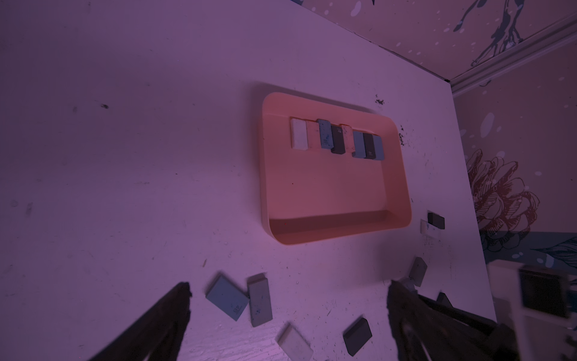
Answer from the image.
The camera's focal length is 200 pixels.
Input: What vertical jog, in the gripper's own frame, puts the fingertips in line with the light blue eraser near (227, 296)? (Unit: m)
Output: down: 0.126 m
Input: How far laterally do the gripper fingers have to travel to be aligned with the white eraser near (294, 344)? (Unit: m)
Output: right: 0.009 m
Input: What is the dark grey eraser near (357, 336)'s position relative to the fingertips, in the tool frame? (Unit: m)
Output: right: 0.102 m, down: 0.238 m, forward: 0.102 m
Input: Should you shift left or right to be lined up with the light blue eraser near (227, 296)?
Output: left
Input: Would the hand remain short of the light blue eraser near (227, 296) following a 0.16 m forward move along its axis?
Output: no
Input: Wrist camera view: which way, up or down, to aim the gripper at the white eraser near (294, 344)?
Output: down
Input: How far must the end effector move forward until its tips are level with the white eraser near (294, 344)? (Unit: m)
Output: 0.074 m
